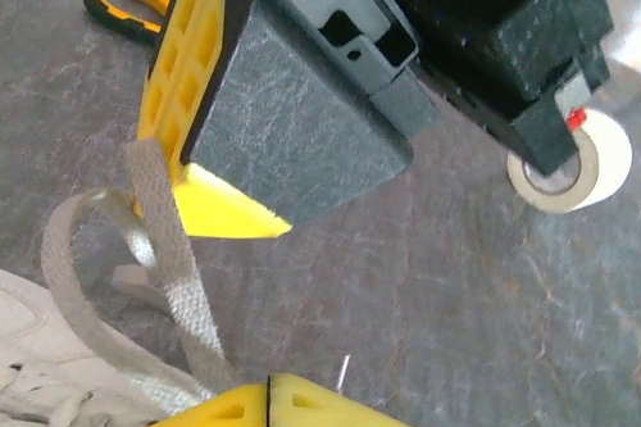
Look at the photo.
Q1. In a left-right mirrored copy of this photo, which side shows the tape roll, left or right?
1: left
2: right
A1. 1: left

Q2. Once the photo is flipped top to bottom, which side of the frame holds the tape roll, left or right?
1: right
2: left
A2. 1: right

